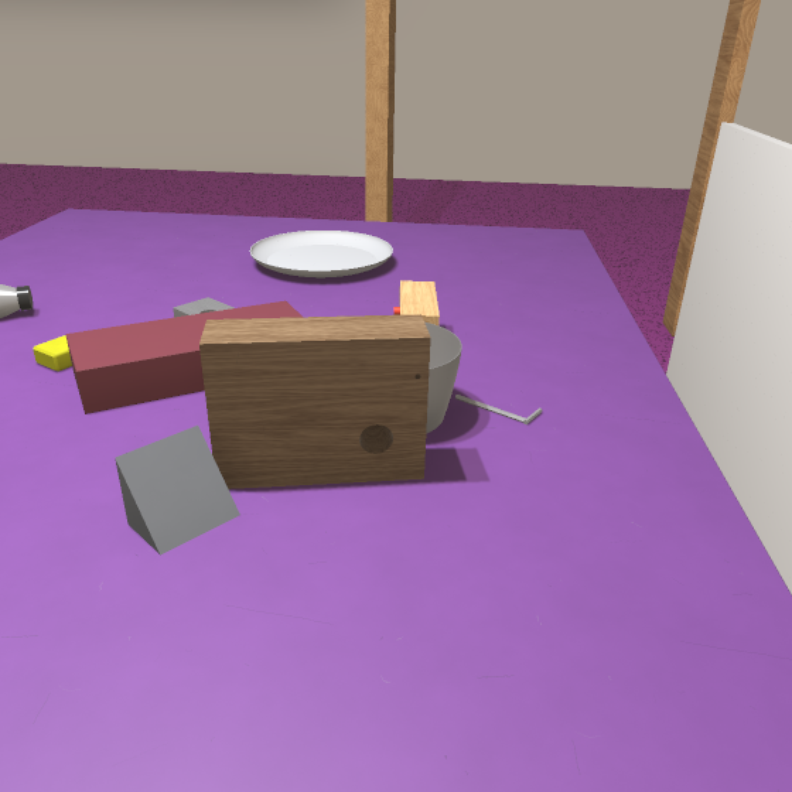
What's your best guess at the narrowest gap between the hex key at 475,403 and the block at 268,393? 10.3 cm
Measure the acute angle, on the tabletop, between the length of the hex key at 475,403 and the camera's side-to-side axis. 37 deg
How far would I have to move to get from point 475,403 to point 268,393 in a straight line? 24.7 cm
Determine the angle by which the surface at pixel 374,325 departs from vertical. 90 deg
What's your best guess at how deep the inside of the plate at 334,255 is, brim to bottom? 1.8 cm
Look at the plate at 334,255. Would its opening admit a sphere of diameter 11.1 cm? yes
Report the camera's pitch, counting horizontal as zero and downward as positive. 28 deg
